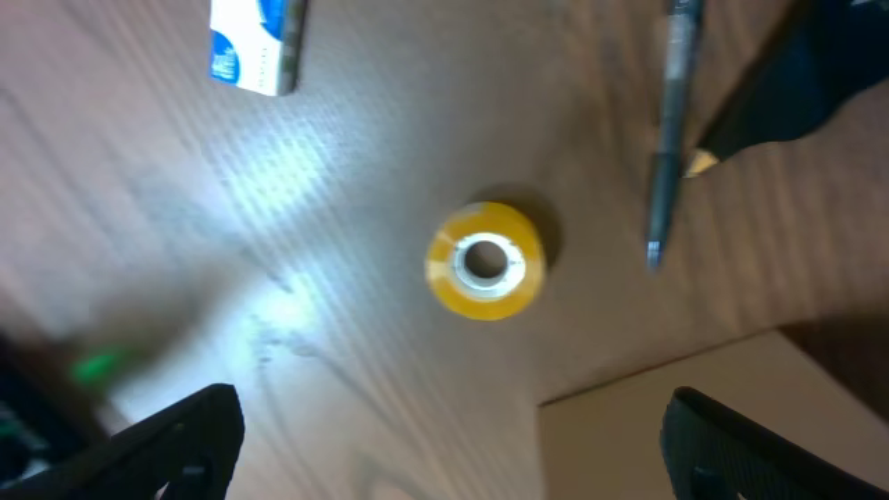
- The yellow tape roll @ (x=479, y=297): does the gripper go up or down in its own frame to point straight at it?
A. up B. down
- B
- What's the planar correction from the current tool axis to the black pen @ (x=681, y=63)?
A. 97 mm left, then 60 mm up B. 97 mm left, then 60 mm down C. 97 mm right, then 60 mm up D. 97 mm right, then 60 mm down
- C
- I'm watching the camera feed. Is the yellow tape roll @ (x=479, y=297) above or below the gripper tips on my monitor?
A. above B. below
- A
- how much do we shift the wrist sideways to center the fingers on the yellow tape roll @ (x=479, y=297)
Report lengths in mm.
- 16 mm right.
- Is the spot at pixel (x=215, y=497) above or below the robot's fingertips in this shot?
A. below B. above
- A
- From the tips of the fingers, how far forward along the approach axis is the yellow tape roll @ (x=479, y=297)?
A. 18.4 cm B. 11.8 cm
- B
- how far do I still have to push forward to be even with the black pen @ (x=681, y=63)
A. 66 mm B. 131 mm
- B
